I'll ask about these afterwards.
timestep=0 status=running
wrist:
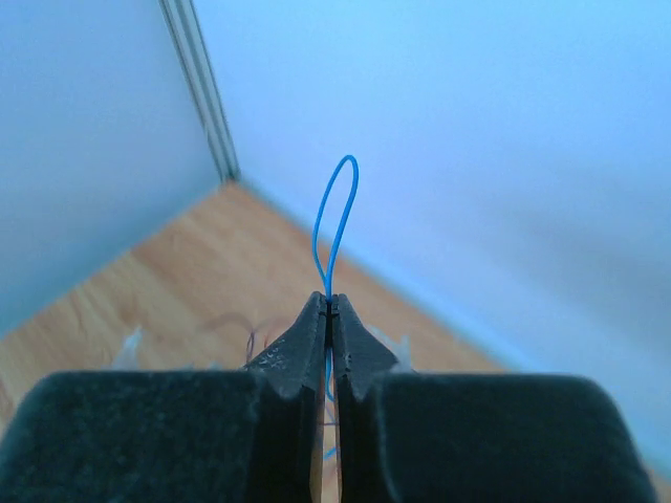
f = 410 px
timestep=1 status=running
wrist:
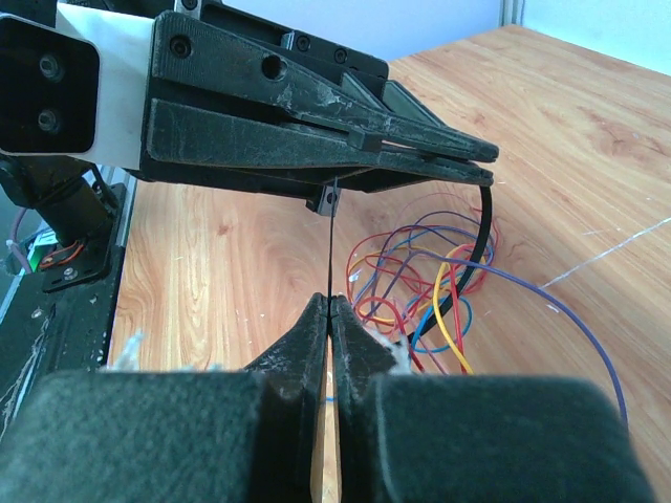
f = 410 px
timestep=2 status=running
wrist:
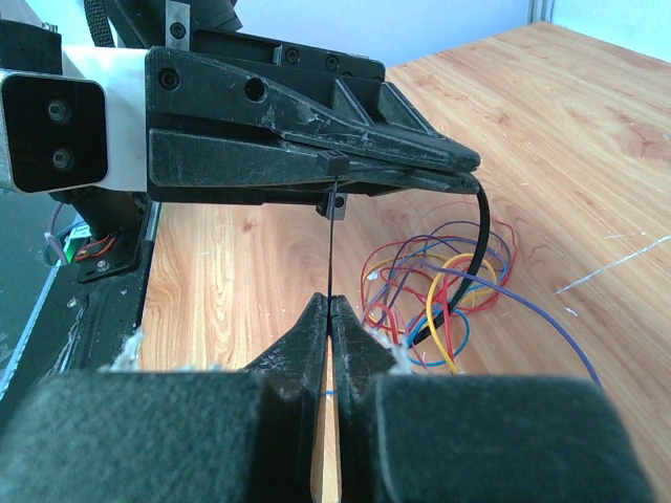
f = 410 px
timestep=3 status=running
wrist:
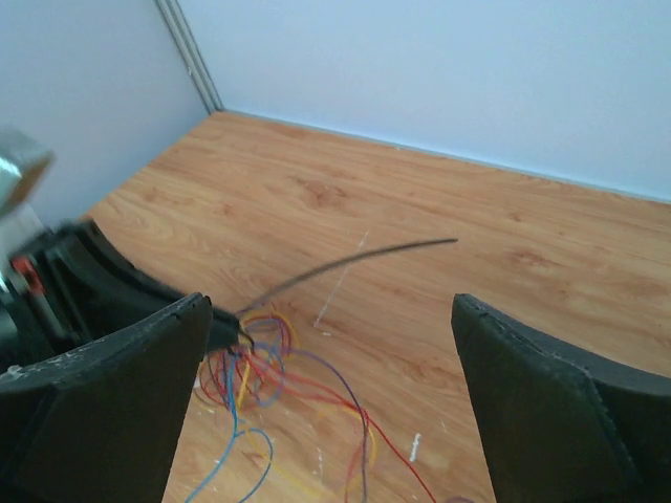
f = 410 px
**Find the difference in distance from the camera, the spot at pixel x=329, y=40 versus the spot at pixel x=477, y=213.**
9.8cm

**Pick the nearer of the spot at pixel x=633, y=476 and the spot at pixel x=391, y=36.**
The spot at pixel x=633, y=476

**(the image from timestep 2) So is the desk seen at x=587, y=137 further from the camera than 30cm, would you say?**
Yes

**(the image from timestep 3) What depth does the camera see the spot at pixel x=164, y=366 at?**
11.0cm

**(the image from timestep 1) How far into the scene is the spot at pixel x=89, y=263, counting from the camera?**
45.3cm

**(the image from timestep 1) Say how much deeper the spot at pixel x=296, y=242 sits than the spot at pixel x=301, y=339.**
31.8cm

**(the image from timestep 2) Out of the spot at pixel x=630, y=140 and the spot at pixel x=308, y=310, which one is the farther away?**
The spot at pixel x=630, y=140

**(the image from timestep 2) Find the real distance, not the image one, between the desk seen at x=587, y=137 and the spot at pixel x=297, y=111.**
44.8cm

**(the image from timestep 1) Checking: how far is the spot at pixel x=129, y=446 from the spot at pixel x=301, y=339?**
6.9cm

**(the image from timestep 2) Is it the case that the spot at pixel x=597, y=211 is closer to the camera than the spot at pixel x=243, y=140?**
No

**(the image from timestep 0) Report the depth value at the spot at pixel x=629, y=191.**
30.0cm

